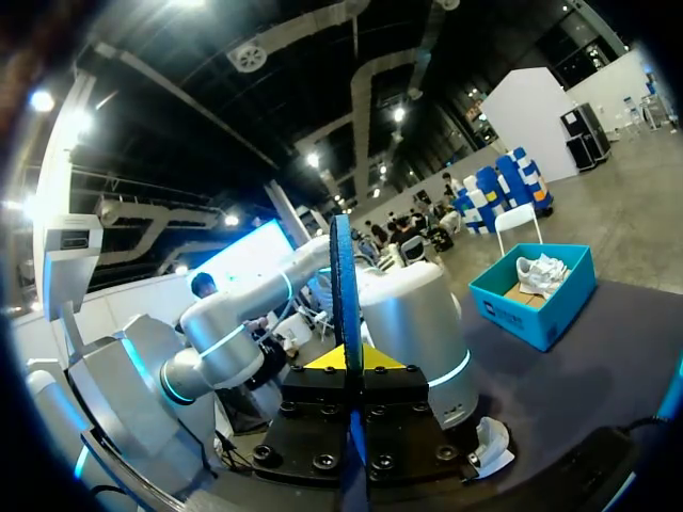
Of the two, the point at (390,89) and the point at (279,82), which is closest to the camera?
Answer:
The point at (279,82)
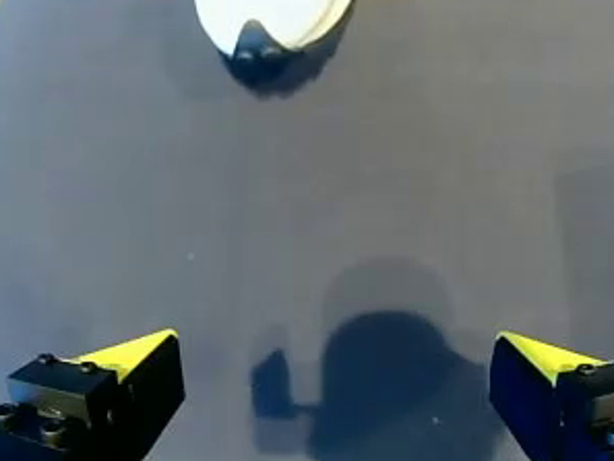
Of the two, the point at (207,69) and the point at (32,3), which is closest to the camera?
Answer:
The point at (207,69)
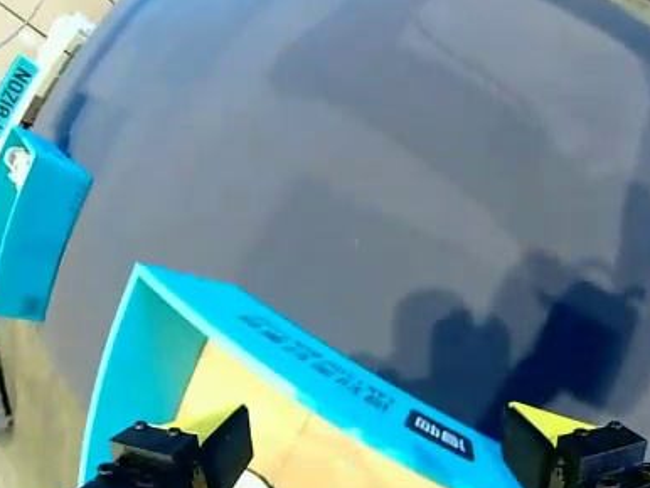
Of the two, the point at (411,44) and the point at (111,392), which is closest to the camera?
Answer:
The point at (111,392)
